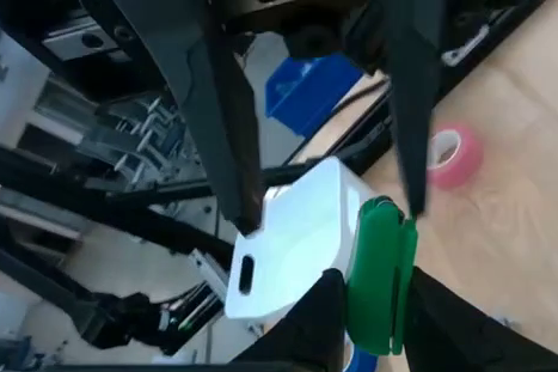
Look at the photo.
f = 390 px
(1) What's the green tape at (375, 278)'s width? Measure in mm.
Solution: Approx. 15 mm.
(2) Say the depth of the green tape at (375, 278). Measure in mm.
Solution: Approx. 96 mm.
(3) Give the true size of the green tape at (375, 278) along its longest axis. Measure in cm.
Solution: Approx. 4.1 cm.
